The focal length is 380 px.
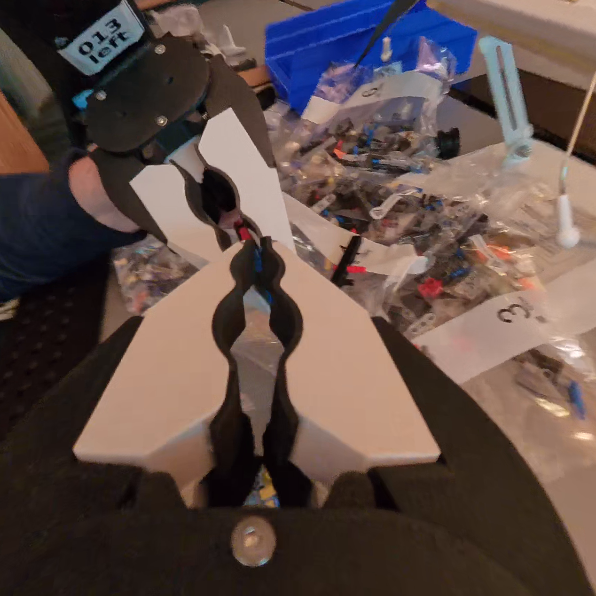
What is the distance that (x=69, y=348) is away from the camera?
0.32m

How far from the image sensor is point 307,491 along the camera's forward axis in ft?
0.76

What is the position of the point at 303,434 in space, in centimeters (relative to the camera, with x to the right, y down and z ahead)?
(0.1, 2.5, 7.1)

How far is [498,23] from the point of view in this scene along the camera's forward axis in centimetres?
25.4

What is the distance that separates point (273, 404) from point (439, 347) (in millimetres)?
220

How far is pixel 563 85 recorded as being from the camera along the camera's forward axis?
1.675 feet

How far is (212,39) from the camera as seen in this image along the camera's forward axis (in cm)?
85.5

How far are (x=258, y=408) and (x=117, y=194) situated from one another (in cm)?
17.2

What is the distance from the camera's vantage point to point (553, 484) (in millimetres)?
221

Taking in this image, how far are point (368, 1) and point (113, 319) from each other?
69.3cm

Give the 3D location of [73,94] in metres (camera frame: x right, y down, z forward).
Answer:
(-0.672, -0.609, 1.032)

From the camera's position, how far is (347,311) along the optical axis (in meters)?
0.10

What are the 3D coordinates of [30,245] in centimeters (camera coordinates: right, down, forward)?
(-25.4, -5.0, 33.0)

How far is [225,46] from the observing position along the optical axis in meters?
0.81

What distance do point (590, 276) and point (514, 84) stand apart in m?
0.19

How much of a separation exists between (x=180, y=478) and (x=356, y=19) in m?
0.81

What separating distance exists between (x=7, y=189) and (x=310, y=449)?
1.319 feet

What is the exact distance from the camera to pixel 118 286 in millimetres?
389
